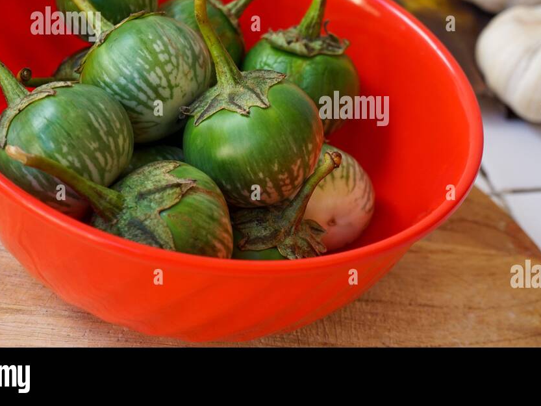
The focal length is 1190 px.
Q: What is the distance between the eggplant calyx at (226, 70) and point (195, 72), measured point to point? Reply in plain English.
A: The 3D distance between the eggplant calyx at (226, 70) and point (195, 72) comes to 1.3 cm.
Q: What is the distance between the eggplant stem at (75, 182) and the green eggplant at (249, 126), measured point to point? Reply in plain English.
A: The 3D distance between the eggplant stem at (75, 182) and the green eggplant at (249, 126) comes to 6.1 cm.
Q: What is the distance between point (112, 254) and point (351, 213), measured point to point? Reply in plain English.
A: The 3D distance between point (112, 254) and point (351, 213) comes to 10.3 cm.
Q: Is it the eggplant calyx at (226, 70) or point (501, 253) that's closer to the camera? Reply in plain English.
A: Of the eggplant calyx at (226, 70) and point (501, 253), nearest the camera position is the eggplant calyx at (226, 70).
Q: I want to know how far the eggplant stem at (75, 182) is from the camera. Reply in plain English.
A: The camera sees the eggplant stem at (75, 182) at a depth of 37.3 cm.
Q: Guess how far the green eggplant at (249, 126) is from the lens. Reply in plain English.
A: The photo places the green eggplant at (249, 126) at a depth of 40.1 cm.
